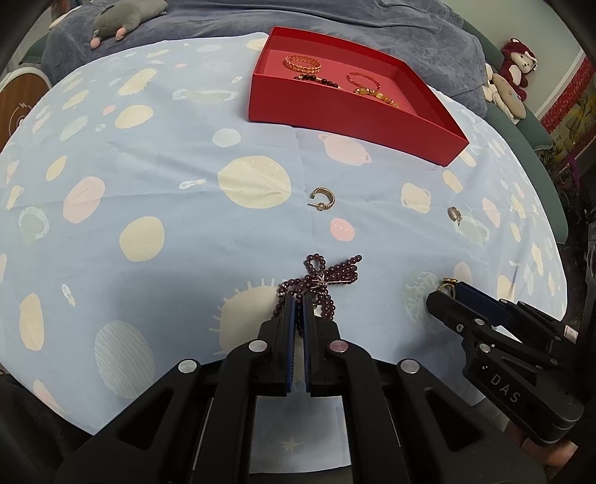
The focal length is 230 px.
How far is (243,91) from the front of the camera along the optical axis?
0.692 feet

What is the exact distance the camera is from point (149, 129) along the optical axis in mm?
163

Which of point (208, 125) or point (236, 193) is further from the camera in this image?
point (208, 125)

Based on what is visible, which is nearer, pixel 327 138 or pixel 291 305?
pixel 291 305

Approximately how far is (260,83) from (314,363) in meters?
0.191

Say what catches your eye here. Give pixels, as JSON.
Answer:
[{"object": "purple bead bracelet", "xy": [324, 277]}]

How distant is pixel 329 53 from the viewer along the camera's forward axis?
29.2 cm

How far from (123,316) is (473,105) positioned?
4.731 feet

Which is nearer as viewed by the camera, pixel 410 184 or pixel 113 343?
pixel 113 343

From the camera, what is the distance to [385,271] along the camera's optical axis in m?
0.153

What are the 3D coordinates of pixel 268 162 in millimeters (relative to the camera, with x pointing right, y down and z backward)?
(-24, -62, -170)

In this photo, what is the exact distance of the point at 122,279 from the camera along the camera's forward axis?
11.1cm

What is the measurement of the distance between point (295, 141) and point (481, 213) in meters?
0.237

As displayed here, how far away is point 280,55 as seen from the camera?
27.7 centimetres

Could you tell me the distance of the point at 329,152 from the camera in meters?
0.190

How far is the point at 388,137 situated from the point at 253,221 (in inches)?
6.41

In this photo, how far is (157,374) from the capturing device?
0.095 m

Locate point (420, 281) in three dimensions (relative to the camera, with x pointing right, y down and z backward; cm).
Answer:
(9.4, 3.0, -15.6)
